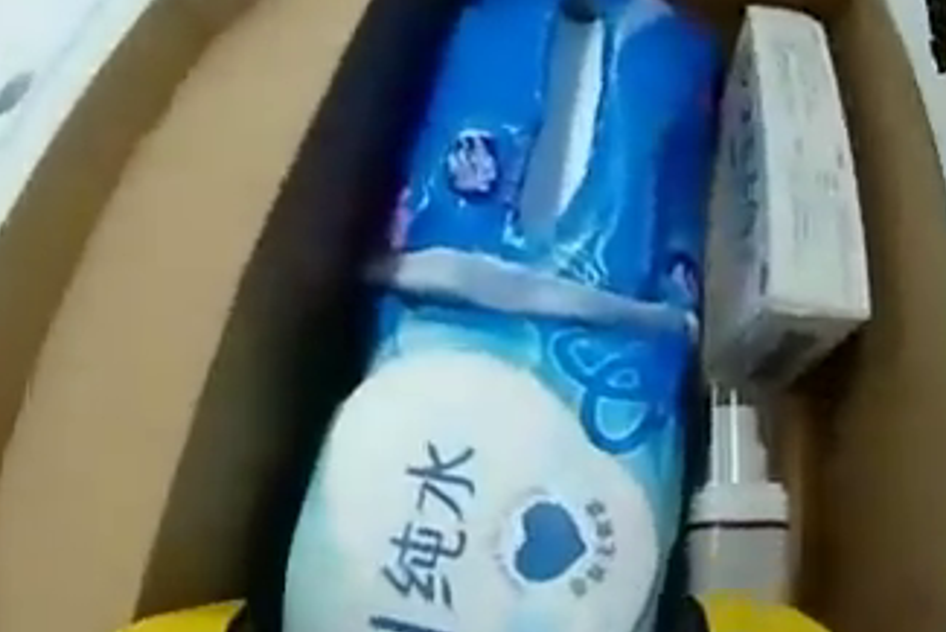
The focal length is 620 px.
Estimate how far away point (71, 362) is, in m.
0.183
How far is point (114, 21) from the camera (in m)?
0.322
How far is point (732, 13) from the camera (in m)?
0.188
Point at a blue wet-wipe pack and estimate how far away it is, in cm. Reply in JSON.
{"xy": [493, 505], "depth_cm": 12.2}
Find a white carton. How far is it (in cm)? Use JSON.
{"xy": [790, 286], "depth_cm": 13.3}
